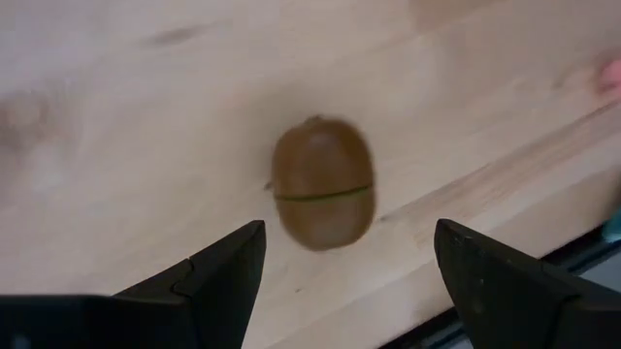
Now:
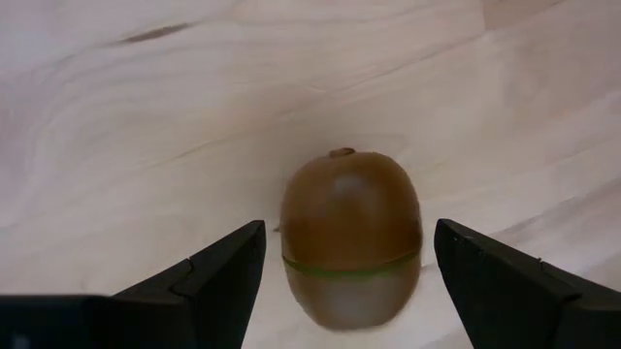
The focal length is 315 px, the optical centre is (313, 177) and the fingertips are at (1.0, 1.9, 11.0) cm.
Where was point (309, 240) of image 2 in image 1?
[291, 177]
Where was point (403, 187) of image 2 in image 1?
[361, 140]
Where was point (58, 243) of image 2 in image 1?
[98, 200]
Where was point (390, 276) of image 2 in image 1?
[352, 200]
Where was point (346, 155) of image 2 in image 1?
[318, 120]
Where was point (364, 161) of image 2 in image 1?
[331, 123]
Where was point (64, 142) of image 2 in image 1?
[106, 119]
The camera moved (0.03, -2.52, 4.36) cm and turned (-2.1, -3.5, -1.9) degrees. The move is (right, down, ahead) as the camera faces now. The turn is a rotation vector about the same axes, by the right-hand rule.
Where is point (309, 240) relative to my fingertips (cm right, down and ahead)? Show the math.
Match in image 1: (291, 177)
Lens distortion: small
With the camera's turn undone = (291, 177) rotated by (2.1, 3.5, 1.9) degrees = (310, 165)
Shift in y = 165 - 240 = -75 px
Pixels from centre = 165 - 177 = -12 px
Depth = (focal length · move down - pixels from centre · move ahead) / shift = (315 · (-2.52) - (-12) · 4.36) / (-75) = (-793.8 - (-52.32)) / (-75) = -741.48 / (-75) = 9.9 cm
Right of the camera = (x - centre x) · depth / focal length = (309 - 313) · 9.9 / 315 = -0.1 cm
Down from the camera = (y - centre y) · depth / focal length = (240 - 177) · 9.9 / 315 = 2.0 cm
Offset = (right, down, depth) - fingertips = (-0.1, 2.0, 9.9) - (1.0, 1.9, 11.0) = (-1.1, 0.1, -1.1) cm
If I closed now, would that point be between the fingertips? yes
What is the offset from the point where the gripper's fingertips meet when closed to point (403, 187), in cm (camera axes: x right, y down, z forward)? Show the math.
Match in image 1: (361, 140)
Lens distortion: small
With the camera's turn undone = (361, 140) rotated by (2.1, 3.5, 1.9) degrees = (383, 130)
Shift in y = 130 - 187 = -57 px
Pixels from centre = 130 - 177 = -47 px
Depth = (focal length · move down - pixels from centre · move ahead) / shift = (315 · (-2.52) - (-47) · 4.36) / (-57) = (-793.8 - (-204.92)) / (-57) = -588.88 / (-57) = 10.3 cm
Right of the camera = (x - centre x) · depth / focal length = (403 - 313) · 10.3 / 315 = 2.9 cm
Down from the camera = (y - centre y) · depth / focal length = (187 - 177) · 10.3 / 315 = 0.3 cm
Offset = (right, down, depth) - fingertips = (2.9, 0.3, 10.3) - (1.0, 1.9, 11.0) = (1.9, -1.6, -0.7) cm
If I closed now, would that point be between the fingertips? maybe
